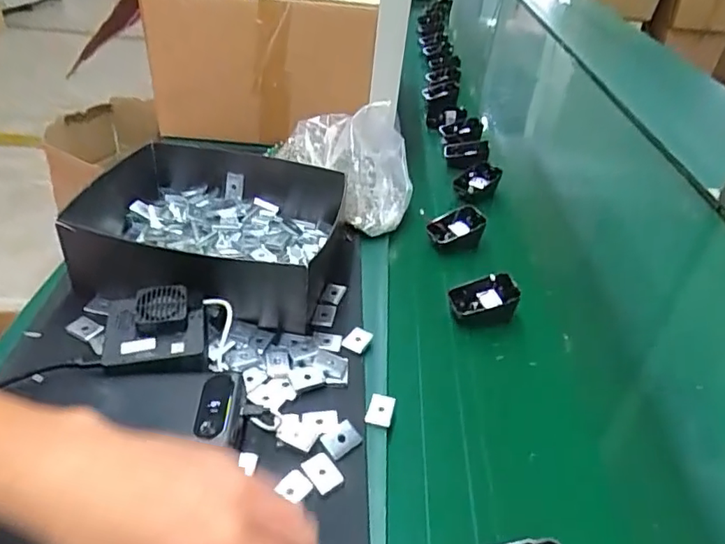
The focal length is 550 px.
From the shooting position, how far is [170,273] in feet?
1.61

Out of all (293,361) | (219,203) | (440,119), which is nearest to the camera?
(293,361)

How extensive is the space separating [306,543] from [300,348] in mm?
232

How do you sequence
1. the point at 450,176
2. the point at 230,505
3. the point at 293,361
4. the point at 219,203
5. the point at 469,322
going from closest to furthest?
the point at 230,505, the point at 293,361, the point at 469,322, the point at 219,203, the point at 450,176

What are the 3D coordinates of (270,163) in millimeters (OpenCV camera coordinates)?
(-104, -122, 624)

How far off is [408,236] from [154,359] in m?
0.36

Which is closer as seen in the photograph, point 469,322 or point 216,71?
point 469,322

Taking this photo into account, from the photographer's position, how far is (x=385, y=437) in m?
0.44

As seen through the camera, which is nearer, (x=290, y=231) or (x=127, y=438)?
(x=127, y=438)

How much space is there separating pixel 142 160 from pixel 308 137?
20.6cm

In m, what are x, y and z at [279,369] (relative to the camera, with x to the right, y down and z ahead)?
(-0.072, 0.084, 0.472)

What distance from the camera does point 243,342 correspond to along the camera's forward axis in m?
0.49

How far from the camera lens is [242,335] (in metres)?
0.50

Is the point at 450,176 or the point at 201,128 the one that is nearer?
the point at 450,176

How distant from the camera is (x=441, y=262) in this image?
0.67 m

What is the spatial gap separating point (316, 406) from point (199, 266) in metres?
0.16

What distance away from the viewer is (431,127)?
0.97 metres

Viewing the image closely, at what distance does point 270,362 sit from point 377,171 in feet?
0.96

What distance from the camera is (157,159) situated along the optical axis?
66.0 centimetres

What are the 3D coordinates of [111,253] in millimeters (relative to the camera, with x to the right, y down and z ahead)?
(-223, -16, 488)

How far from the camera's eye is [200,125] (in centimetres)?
100.5

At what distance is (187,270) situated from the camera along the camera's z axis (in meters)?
0.48

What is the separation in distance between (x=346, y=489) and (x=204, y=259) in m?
0.22
